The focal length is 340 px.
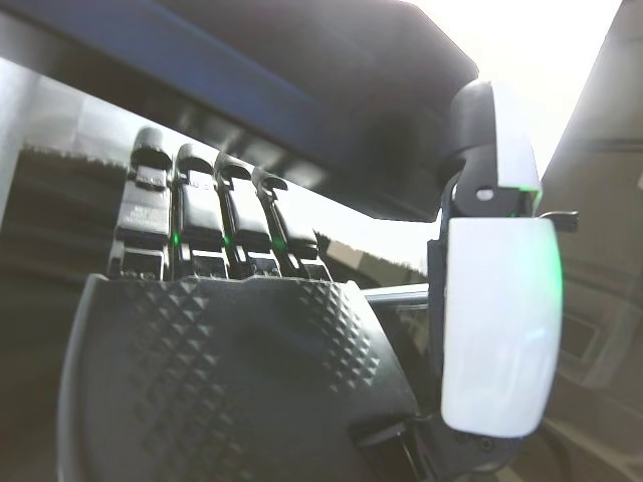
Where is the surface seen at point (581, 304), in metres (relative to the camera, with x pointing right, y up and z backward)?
(1.222, -0.195, -1.612)

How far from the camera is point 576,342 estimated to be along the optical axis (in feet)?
5.291

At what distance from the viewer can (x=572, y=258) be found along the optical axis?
165.0cm

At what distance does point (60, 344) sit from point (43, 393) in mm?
62

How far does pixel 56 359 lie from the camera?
1.355 ft

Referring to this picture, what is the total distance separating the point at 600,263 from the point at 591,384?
58.1 cm

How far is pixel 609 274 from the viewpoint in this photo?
1.557 metres

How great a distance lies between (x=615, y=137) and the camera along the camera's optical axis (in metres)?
1.585

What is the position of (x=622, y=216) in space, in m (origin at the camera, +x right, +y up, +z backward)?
(1.377, 0.231, -1.543)

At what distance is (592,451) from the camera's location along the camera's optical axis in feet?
4.984

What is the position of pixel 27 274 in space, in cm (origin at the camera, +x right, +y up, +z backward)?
(-40.5, -1.3, -43.2)

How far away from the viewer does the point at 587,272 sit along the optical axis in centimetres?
160.8

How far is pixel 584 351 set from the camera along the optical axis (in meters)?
1.591

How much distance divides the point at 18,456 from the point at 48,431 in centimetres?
3.4

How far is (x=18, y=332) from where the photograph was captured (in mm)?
398
